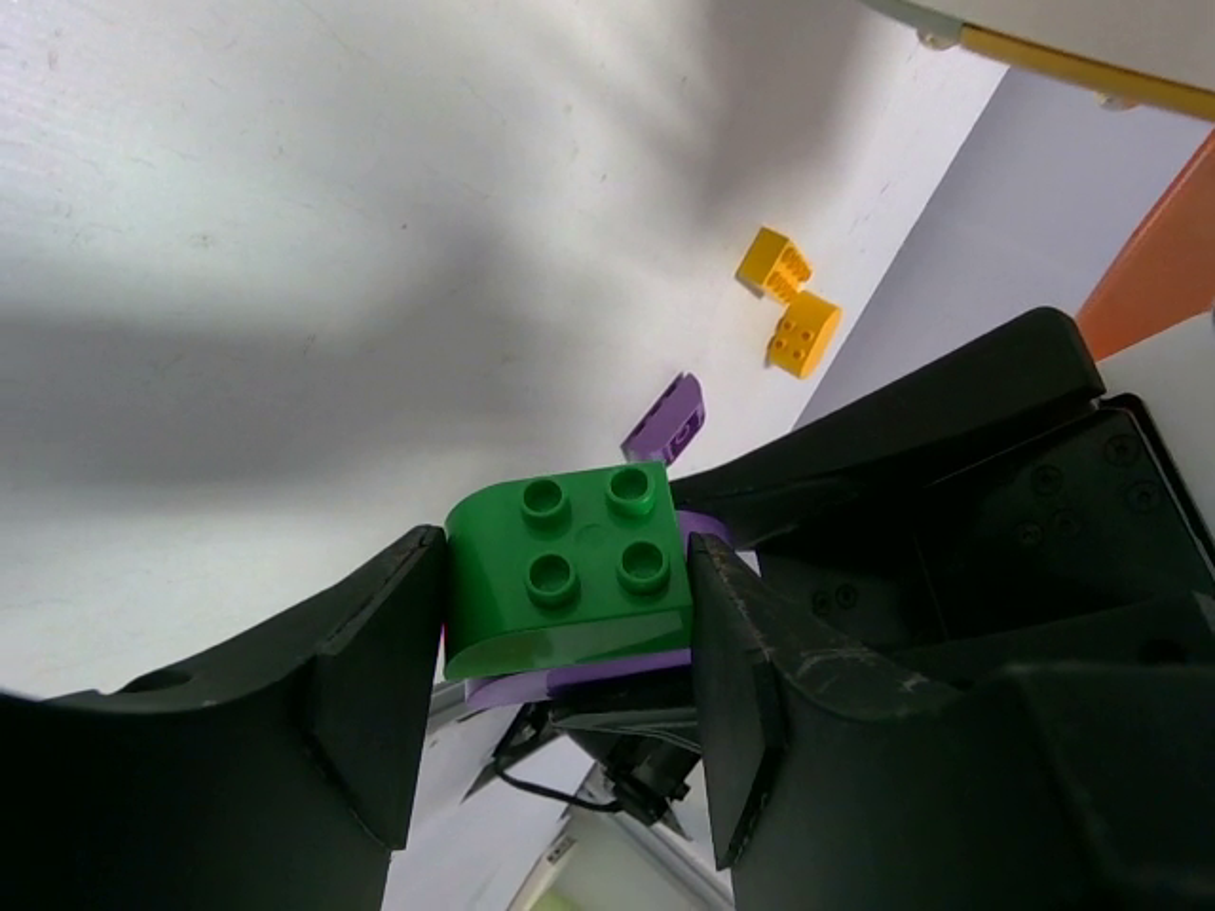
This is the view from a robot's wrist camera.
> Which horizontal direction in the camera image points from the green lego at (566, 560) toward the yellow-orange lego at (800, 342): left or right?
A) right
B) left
A) right
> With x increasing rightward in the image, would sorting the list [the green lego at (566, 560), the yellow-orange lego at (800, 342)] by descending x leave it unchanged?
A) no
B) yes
A) no
